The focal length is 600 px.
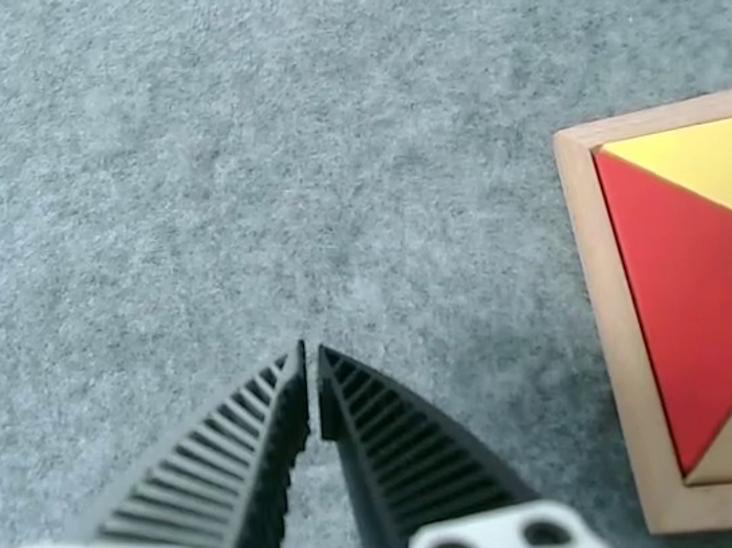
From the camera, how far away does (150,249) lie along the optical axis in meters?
0.236

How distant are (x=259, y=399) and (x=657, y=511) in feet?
0.327

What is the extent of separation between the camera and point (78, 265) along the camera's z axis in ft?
0.808

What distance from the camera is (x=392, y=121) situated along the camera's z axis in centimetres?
21.9

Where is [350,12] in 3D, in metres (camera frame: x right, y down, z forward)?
(-0.006, -0.107, 0.247)

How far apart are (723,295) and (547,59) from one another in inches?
3.92

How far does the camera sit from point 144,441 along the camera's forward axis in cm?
20.4

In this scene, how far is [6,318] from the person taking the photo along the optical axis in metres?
0.249

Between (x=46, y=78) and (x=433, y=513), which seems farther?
(x=46, y=78)

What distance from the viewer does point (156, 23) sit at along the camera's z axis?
0.948ft

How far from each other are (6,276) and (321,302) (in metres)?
0.148

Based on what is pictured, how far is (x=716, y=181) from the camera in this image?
0.549 ft

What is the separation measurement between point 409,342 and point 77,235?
6.06 inches

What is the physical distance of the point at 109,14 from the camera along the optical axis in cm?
30.5

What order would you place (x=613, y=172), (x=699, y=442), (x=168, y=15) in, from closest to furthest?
(x=699, y=442) → (x=613, y=172) → (x=168, y=15)

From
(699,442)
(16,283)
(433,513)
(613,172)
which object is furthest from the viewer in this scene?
(16,283)

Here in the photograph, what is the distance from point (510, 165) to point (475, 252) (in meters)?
0.032

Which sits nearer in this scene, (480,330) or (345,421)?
(345,421)

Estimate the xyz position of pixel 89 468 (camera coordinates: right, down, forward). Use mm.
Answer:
(-93, 66, 208)

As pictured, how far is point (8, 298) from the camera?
0.829ft

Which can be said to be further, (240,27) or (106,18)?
(106,18)

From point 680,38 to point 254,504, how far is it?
191 mm

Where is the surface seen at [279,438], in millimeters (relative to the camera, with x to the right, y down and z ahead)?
(-14, 28, 102)
